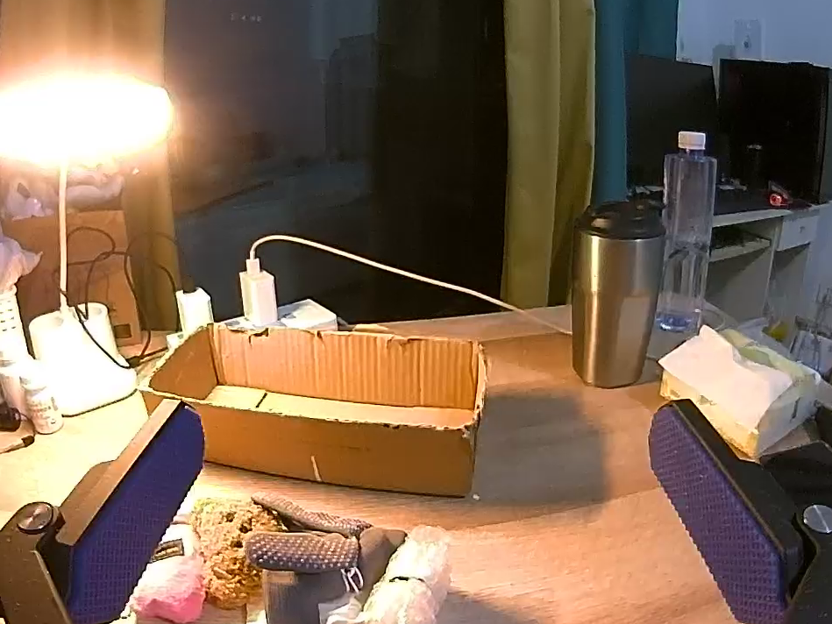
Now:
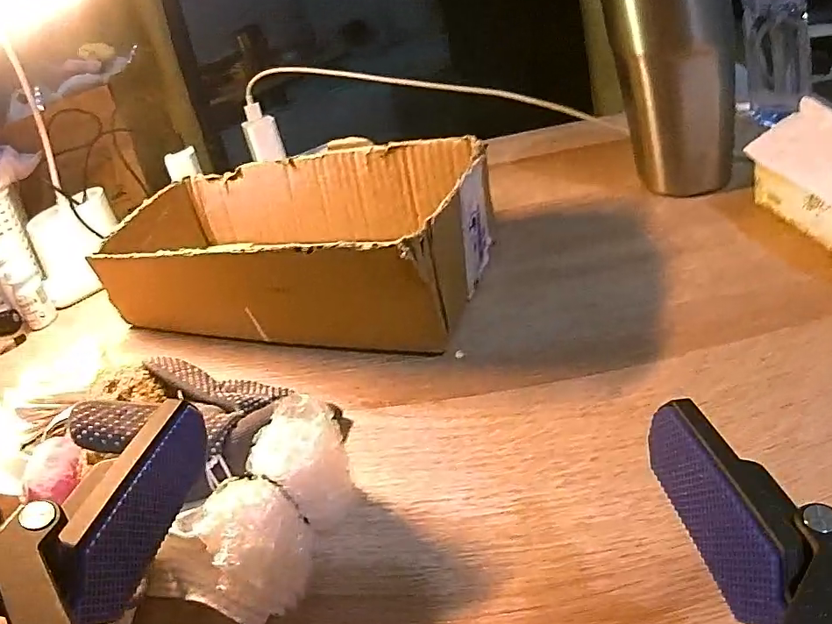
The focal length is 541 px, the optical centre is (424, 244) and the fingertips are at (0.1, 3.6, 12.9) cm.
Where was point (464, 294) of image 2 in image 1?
[474, 457]
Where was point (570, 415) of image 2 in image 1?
[563, 534]
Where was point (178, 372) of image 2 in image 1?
[288, 508]
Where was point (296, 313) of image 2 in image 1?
[360, 465]
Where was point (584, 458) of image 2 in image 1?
[577, 558]
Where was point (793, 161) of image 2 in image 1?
[692, 372]
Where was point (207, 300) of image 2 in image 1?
[280, 448]
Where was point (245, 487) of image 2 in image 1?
[401, 585]
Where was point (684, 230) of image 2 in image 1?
[612, 413]
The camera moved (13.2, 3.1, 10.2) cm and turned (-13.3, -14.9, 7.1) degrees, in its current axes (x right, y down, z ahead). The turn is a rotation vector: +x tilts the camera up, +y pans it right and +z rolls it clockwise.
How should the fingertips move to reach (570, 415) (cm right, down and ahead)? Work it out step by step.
Same point in image 1: (563, 534)
Lens distortion: too large to triangulate
Estimated depth ~ 20.8 cm
Right of the camera ~ 6.0 cm
Down from the camera ~ 7.0 cm
Offset = (right, down, depth) - fingertips = (6.0, 7.0, 20.8) - (0.1, 3.6, 12.9) = (5.9, 3.4, 7.9) cm
Would closing now pinch that exact spot? no
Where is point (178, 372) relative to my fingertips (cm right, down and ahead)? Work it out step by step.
Same point in image 1: (288, 508)
Lens distortion: large, but it mostly cancels out here
Corrected for the turn = (288, 508) rotated by (13.3, 14.9, -7.1) degrees = (459, 367)
Shift in x = 459 - 178 = 281 px
Pixels from centre = 459 - 424 = 35 px
Depth = (focal length * move right - pixels from centre * move ahead) / shift = (541 * 13.2 - 35 * 10.2) / 281 = (7141.2 - 357) / 281 = 6784.2 / 281 = 24.1 cm
Right of the camera ~ -12.1 cm
Down from the camera ~ 6.3 cm
Offset = (right, down, depth) - fingertips = (-12.1, 6.3, 24.1) - (0.1, 3.6, 12.9) = (-12.2, 2.7, 11.2) cm
Would closing now pinch that exact spot? no
